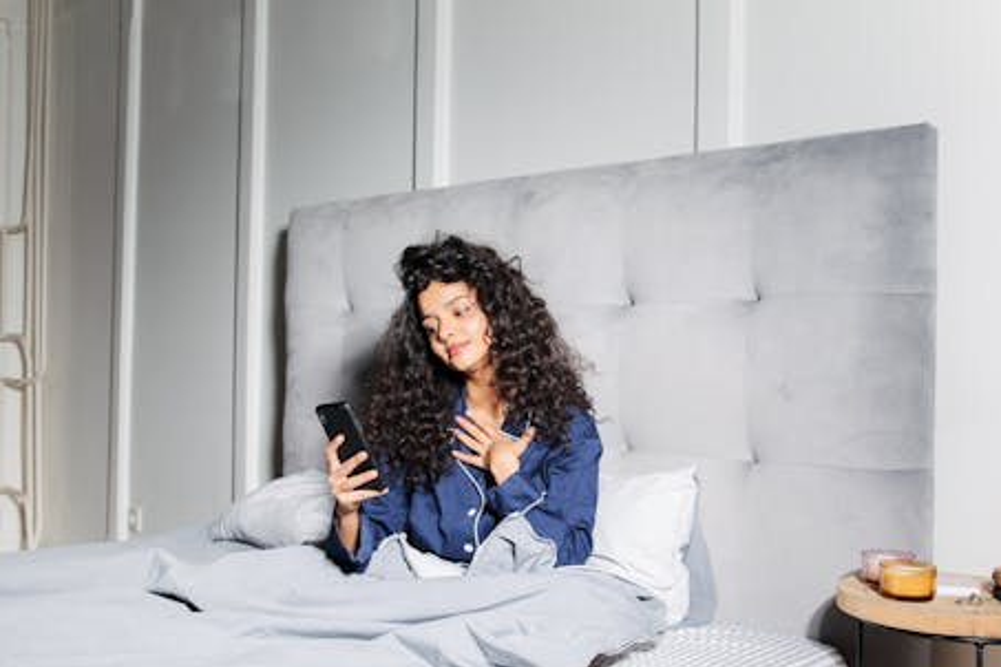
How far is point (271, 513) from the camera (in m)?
2.10
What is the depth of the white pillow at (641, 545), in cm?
173.5
